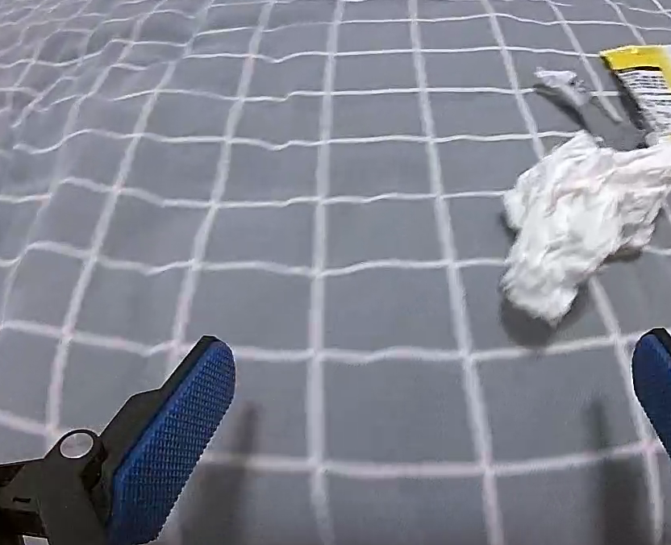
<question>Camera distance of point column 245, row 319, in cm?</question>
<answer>17.1</answer>
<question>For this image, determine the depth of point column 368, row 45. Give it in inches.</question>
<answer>10.5</answer>
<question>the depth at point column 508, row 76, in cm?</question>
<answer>23.8</answer>
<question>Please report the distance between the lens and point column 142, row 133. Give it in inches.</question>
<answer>9.1</answer>
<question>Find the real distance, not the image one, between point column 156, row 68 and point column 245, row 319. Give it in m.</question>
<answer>0.185</answer>
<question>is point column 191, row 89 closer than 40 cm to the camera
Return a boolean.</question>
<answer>true</answer>
